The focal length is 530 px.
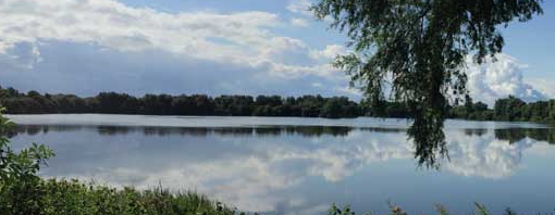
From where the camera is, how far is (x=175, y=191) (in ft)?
50.8

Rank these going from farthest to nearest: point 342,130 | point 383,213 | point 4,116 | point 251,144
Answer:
point 342,130 → point 251,144 → point 383,213 → point 4,116

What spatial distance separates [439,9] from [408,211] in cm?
715

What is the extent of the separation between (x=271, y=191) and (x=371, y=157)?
11.0m

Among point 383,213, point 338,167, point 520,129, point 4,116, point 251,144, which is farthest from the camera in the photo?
point 520,129

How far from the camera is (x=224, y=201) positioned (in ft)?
53.2

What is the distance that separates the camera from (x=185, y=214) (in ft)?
35.0

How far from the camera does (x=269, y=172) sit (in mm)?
22669

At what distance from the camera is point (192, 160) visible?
27.0 meters

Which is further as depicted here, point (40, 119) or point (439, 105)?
point (40, 119)

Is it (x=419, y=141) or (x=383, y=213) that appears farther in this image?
(x=383, y=213)

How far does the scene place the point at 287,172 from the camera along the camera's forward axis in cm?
2267

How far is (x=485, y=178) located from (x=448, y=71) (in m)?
12.6

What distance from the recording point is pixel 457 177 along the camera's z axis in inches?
868

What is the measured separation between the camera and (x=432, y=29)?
10236mm

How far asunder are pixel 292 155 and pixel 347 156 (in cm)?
296

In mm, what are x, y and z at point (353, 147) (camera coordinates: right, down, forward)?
(4905, 2517, 34448)

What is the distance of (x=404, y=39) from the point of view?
35.4 ft

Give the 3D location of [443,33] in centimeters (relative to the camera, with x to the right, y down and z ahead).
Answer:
(325, -146, 1027)

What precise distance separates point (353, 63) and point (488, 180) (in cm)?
1227

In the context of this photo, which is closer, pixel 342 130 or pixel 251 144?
pixel 251 144

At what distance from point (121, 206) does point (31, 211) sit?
6.62m

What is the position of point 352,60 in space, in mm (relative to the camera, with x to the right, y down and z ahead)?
(1650, -1049, 11643)
